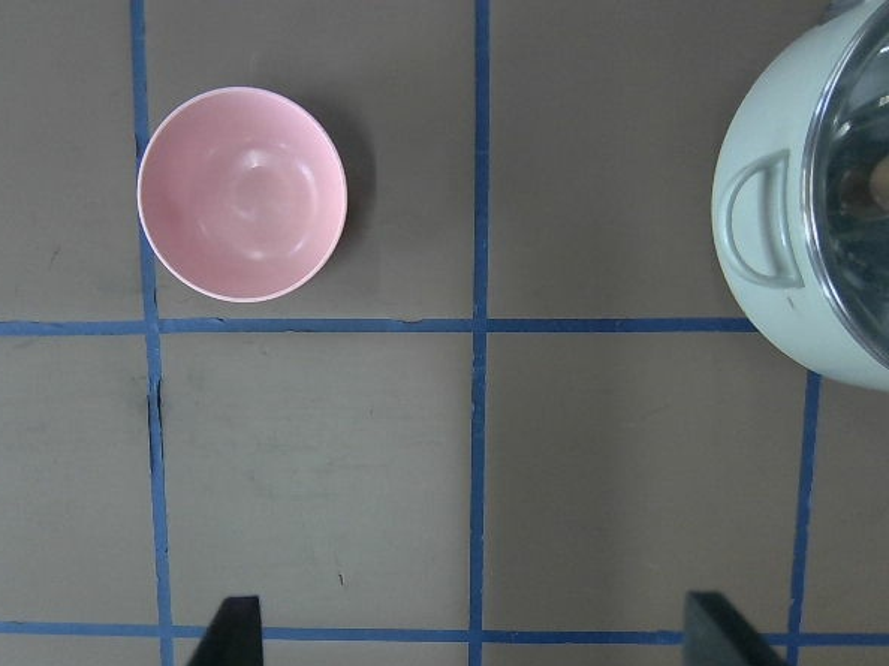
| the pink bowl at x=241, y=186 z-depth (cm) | 48 |
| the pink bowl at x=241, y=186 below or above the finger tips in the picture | above |
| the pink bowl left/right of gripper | left |
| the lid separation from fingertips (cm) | 41 |
